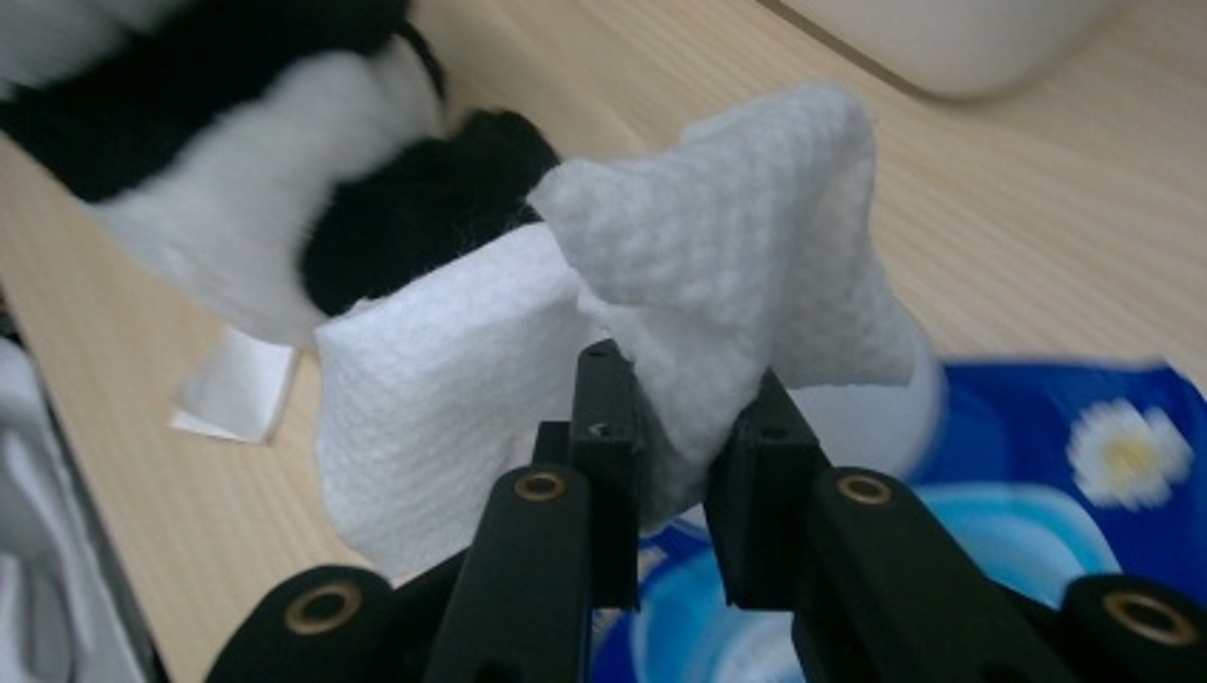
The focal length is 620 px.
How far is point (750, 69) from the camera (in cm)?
25.8
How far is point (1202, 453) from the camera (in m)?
0.146
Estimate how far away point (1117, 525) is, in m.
0.147
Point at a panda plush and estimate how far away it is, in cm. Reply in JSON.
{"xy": [232, 120], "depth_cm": 15.6}
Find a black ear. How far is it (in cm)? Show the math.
Location: (414, 217)
Endpoints: (299, 269), (549, 145)
Span in pixels = sqrt((549 - 299)**2 + (269 - 145)**2) = 279 px
Physical span ~ 9.1 cm
Depth = focal length * physical span / span in pixels = 620 * 9.1 / 279 = 20.2 cm
